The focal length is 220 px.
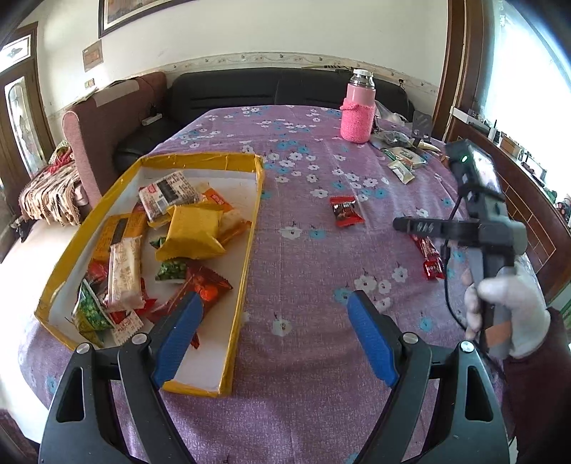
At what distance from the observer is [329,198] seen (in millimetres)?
313

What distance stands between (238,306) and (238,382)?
0.219ft

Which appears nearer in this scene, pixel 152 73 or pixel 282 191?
pixel 282 191

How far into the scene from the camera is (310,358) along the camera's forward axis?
0.163m

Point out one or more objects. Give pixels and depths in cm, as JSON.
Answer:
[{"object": "yellow-rimmed box", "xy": [200, 159], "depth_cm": 33.1}, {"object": "black sofa", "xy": [250, 89], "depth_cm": 128.7}, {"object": "purple flowered tablecloth", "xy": [303, 271], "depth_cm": 22.9}, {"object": "pink knit-covered bottle", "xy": [359, 107], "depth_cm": 41.1}]

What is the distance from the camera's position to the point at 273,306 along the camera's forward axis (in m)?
0.200

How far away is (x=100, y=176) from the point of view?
100.0 cm

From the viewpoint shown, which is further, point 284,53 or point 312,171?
point 284,53

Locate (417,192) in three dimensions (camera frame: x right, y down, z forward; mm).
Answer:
(268, -79, 345)

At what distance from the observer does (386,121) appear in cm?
60.5

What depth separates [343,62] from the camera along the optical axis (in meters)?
1.237

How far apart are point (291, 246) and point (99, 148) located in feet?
4.460

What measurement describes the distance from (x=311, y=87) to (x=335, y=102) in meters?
0.197

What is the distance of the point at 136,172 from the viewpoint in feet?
1.037

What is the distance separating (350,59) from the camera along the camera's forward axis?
1.209 m

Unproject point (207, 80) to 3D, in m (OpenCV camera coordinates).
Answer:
(-0.486, -1.113, 1.251)

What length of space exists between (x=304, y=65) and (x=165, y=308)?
1783 millimetres

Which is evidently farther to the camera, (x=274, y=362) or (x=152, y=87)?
(x=152, y=87)
